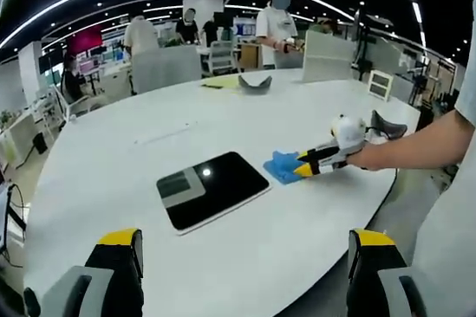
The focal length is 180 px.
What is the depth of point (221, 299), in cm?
21.8
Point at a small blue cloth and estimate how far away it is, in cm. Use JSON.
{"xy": [281, 168], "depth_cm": 44.2}
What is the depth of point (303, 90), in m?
0.997
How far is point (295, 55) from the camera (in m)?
1.520
